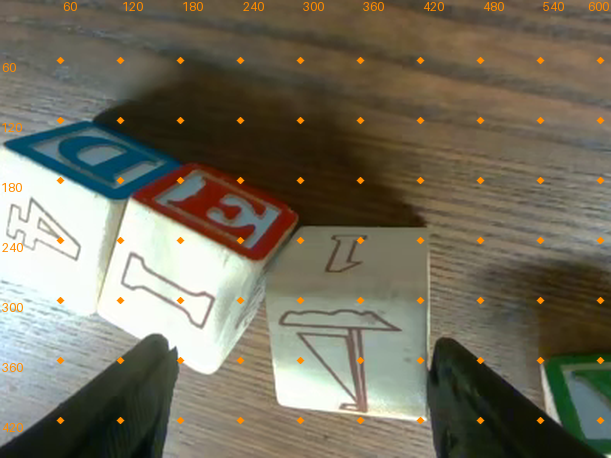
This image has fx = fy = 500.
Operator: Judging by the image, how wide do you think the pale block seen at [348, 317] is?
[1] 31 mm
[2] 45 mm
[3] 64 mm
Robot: 1
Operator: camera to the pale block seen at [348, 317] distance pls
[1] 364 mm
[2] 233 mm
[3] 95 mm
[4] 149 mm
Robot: 3
